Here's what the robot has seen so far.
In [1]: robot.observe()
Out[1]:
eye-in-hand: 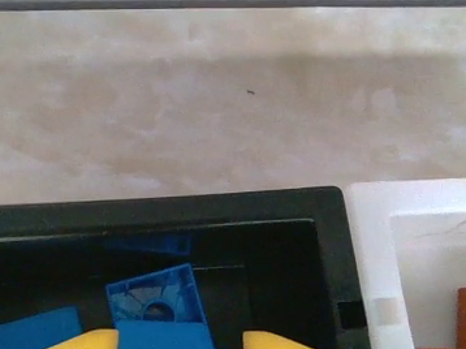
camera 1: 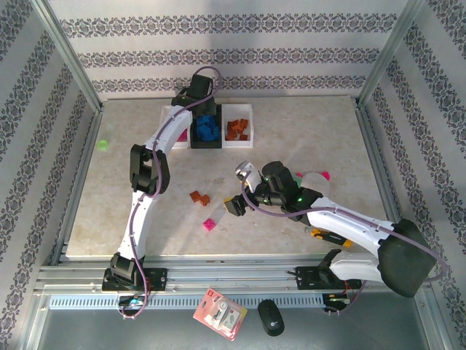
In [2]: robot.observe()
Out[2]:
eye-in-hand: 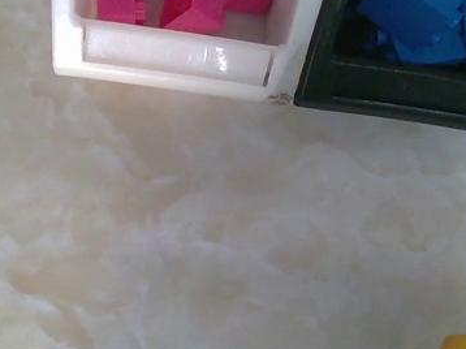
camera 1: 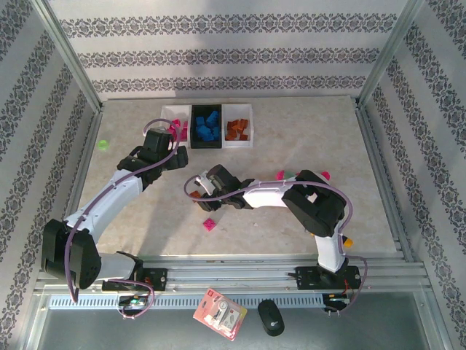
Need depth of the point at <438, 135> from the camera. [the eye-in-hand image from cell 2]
Its depth is about 306 mm.
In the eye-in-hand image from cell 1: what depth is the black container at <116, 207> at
Roughly 133 mm from the viewpoint.
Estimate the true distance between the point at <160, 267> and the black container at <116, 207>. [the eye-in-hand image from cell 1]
The distance is about 51 mm.
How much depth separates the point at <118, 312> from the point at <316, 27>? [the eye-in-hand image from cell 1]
Around 84 mm deeper.
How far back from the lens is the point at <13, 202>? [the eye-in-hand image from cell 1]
Somewhere near 202 mm.
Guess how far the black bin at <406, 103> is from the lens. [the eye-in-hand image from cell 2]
Depth: 266 mm.
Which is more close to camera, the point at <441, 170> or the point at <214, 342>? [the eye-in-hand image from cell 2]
the point at <214, 342>
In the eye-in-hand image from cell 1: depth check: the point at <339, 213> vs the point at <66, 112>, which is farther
Farther: the point at <66, 112>
